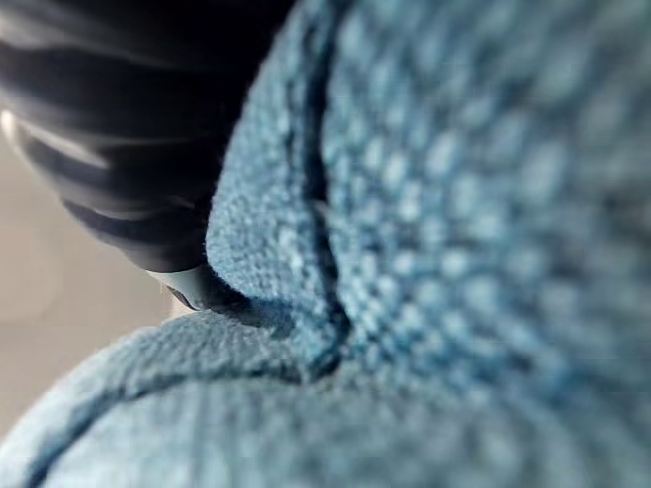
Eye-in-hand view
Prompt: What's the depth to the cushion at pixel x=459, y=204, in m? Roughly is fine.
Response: 0.05 metres.

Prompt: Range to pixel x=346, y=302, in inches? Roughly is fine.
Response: 2 inches.

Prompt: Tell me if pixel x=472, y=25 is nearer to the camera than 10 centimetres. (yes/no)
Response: Yes.

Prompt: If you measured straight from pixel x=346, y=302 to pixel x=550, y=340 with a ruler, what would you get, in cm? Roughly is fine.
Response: 3 centimetres.

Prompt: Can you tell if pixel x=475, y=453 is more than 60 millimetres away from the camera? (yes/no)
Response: No.

